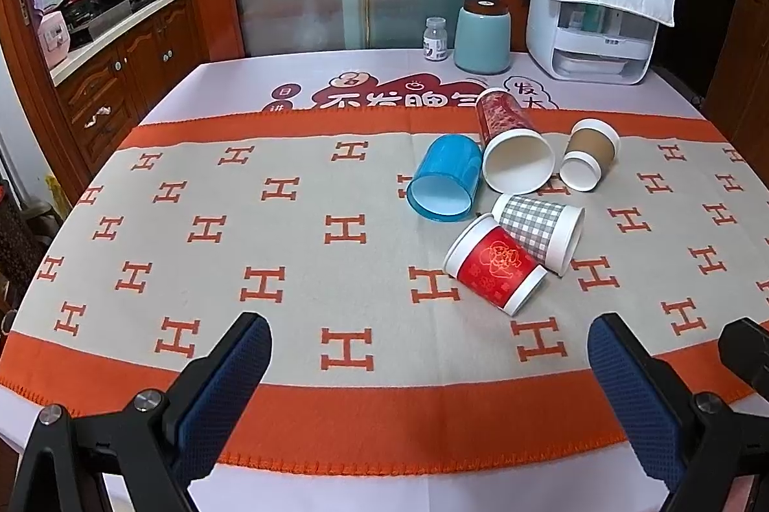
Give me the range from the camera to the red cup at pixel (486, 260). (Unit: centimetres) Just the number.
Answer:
35.6
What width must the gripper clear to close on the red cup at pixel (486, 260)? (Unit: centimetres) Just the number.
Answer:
8.4
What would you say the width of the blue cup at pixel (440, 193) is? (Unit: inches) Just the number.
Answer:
2.8
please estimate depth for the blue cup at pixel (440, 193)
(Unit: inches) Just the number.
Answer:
18.0
